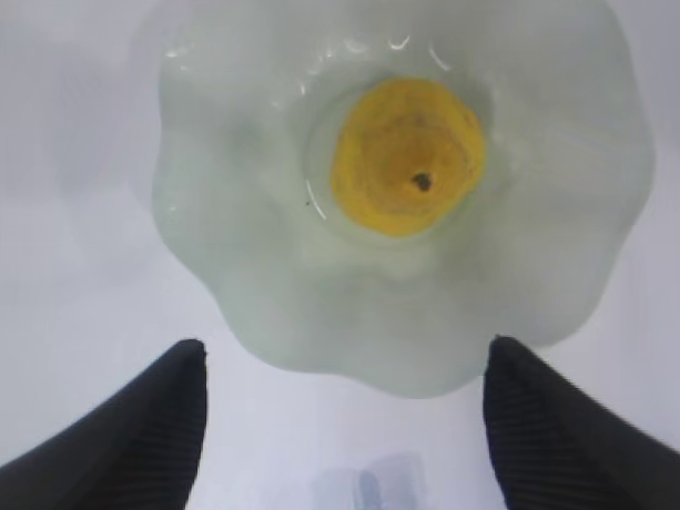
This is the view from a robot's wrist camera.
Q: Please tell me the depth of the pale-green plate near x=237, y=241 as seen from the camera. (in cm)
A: 29.1 cm.
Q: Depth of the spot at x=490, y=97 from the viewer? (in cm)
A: 28.6 cm.
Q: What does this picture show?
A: A wavy-edged, pale dish holding a round yellow-orange object sits on a white surface, with two dark gripper fingers reaching in from the bottom corners.
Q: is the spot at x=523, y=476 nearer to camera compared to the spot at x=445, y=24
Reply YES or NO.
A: YES.
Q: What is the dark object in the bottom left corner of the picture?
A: It is one of the gripper's fingers.
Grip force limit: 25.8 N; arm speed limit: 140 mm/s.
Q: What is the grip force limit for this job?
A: The grip force limit is 25.8 N.
